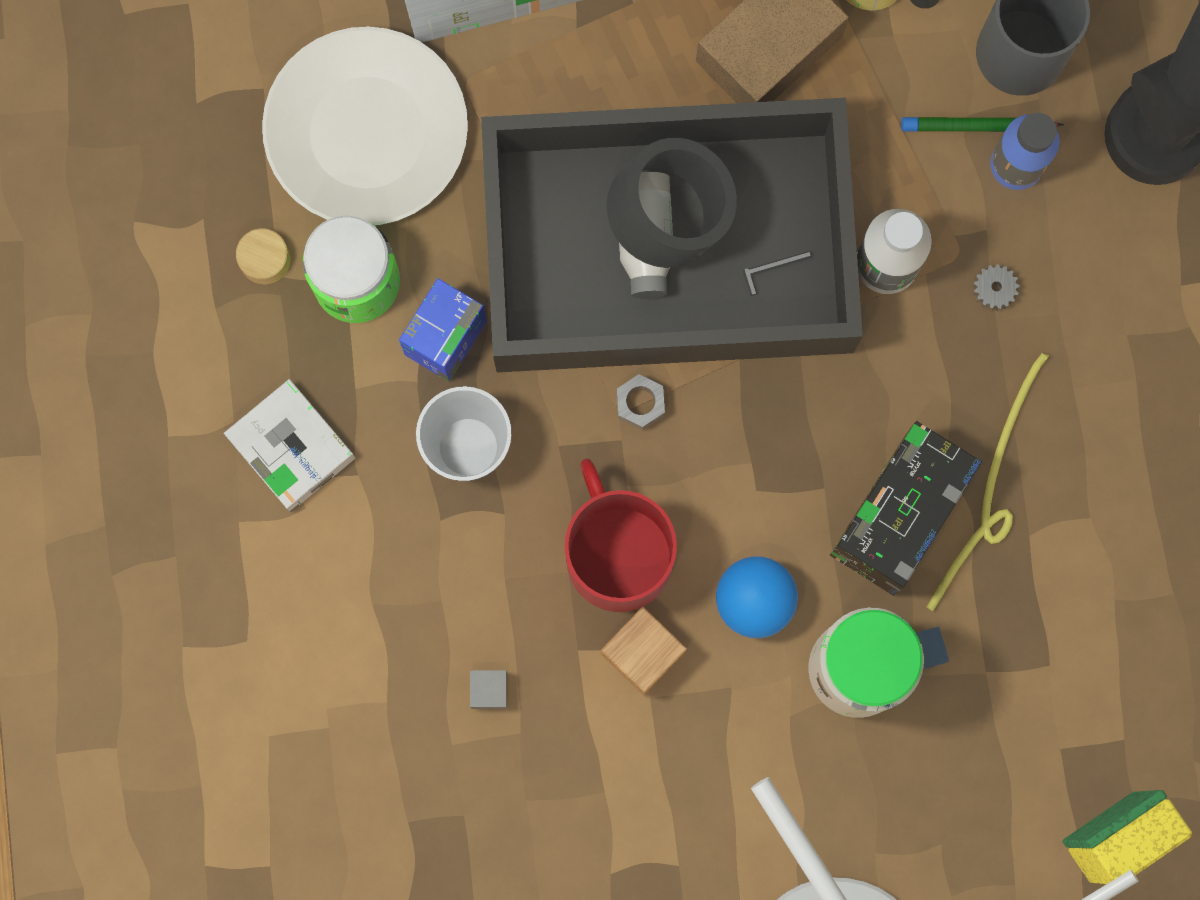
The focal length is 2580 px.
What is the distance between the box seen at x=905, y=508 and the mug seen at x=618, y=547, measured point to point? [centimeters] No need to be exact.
Estimated: 24 centimeters.
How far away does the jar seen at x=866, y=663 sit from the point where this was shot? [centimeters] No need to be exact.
Its depth is about 199 centimeters.
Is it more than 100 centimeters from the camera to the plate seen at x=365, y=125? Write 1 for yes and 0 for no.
1
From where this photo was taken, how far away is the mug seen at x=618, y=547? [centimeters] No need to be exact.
Roughly 214 centimeters from the viewpoint.
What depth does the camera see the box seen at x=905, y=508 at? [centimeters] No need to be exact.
I'd say 207 centimeters.
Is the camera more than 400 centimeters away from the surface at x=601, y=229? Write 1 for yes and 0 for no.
0
